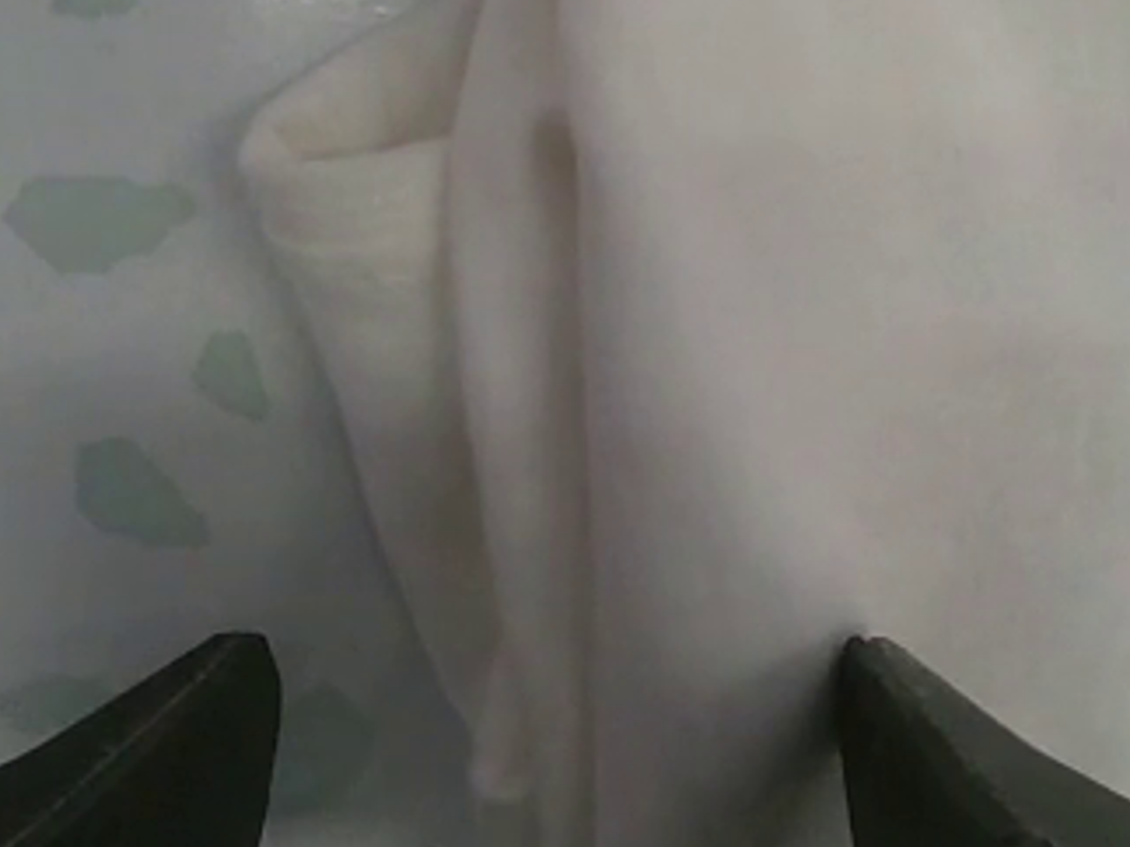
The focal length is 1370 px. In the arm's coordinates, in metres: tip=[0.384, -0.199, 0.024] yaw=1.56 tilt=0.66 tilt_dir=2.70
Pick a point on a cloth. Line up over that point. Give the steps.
Cloth: at (1051, 173)
Spot straight below the gripper: (552, 663)
Offset right in the image ≈ 0.053 m
Offset up in the image ≈ 0.053 m
Image right, in the arm's axes = (cos(yaw), sin(yaw)) = (cos(1.56), sin(1.56)) = (0.011, 1.000)
Image up, in the arm's axes = (-sin(yaw), cos(yaw)) = (-1.000, 0.011)
Move = offset right × image right + offset up × image up = 0.053 × (0.011, 1.000) + 0.053 × (-1.000, 0.011) = (-0.052, 0.054) m
New position = tip + move = (0.384, -0.199) + (-0.052, 0.054) = (0.332, -0.145) m
Distance to move = √((-0.052)² + 0.054²) = 0.075 m
Lined up before the move (within 0.02 m)? 0.075 ≥ 0.02, so no
